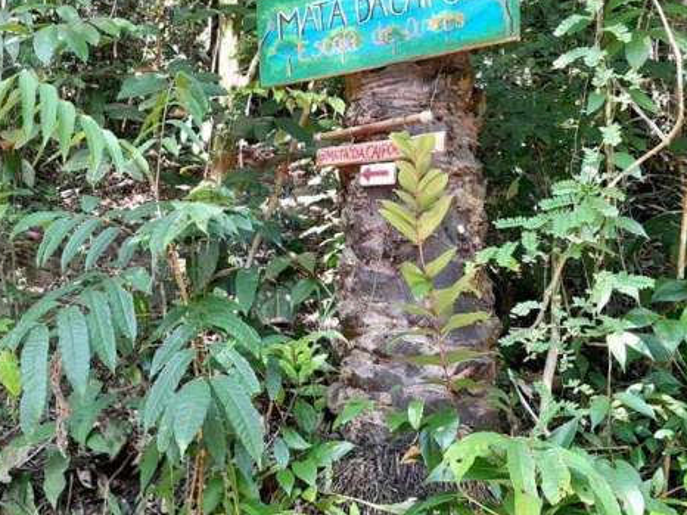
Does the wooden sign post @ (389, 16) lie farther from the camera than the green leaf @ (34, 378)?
Yes.
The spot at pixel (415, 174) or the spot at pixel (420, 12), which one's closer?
spot at pixel (415, 174)
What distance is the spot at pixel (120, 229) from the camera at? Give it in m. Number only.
2.50
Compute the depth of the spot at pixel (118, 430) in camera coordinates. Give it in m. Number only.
2.99
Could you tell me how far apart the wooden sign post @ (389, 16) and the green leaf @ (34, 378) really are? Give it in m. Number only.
1.47
